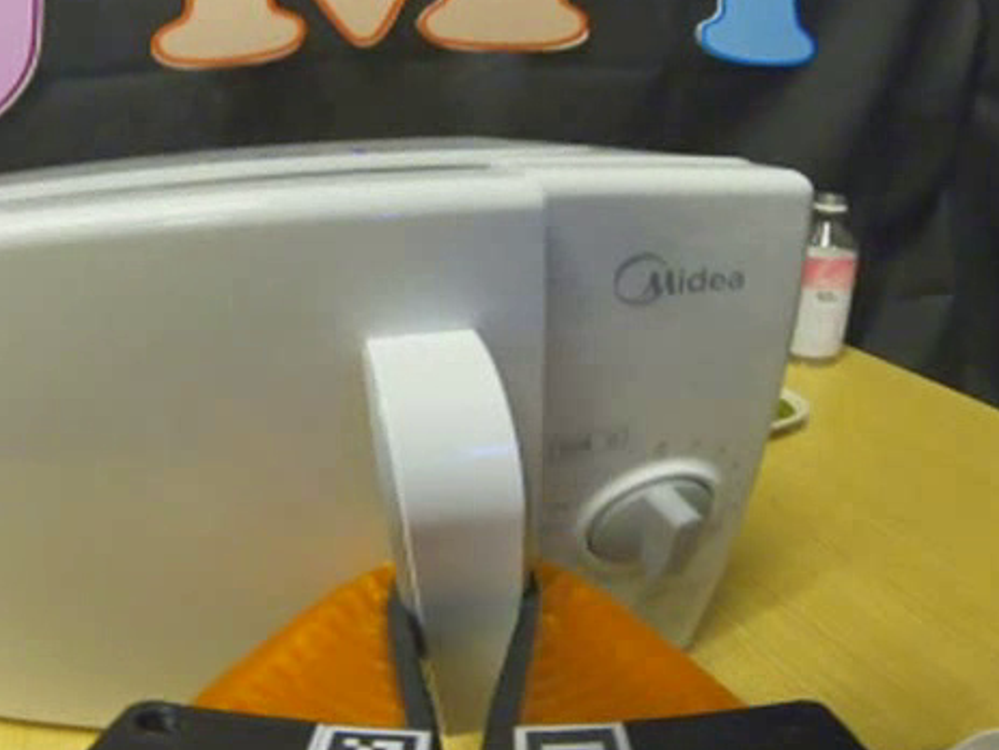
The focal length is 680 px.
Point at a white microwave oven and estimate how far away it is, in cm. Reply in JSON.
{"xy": [65, 442], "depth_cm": 12.0}
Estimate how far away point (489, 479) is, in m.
0.109
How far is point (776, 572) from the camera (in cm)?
28.5
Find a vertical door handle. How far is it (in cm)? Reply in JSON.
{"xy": [446, 485], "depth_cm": 10.8}
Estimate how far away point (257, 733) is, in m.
0.071
